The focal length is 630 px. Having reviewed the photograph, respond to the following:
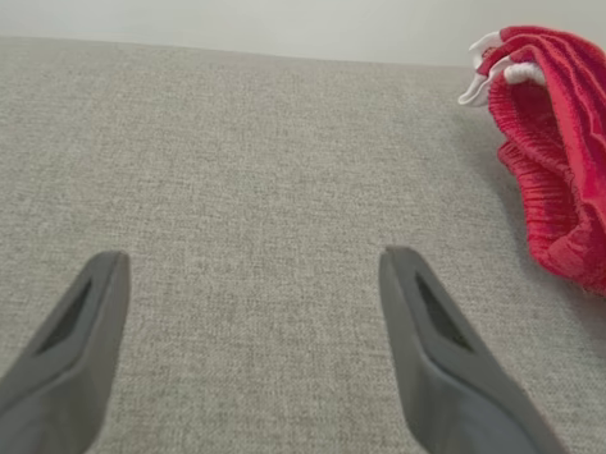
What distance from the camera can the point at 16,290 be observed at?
0.555ft

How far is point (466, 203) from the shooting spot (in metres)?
0.23

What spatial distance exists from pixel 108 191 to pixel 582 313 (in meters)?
0.16

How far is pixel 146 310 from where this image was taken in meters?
0.17

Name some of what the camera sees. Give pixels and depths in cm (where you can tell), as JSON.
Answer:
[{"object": "white cord", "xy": [527, 73]}, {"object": "gathered waistband", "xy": [545, 164], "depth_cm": 21.3}]

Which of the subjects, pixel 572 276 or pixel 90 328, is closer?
pixel 90 328

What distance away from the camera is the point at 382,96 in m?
0.32

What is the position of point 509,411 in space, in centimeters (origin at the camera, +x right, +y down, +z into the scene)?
(2.6, 2.3, 7.9)

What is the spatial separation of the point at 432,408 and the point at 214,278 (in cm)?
10.7

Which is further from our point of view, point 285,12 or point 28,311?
point 285,12

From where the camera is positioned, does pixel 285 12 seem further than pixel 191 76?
Yes

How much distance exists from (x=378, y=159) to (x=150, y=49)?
15.9 centimetres

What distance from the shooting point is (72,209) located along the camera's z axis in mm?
200

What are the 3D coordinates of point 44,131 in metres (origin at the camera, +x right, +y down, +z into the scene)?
(-0.101, -0.037, 0.240)

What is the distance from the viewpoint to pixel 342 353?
0.17m

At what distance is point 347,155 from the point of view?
0.25 metres

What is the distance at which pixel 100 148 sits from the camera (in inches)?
9.18

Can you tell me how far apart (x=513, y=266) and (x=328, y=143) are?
0.09 m
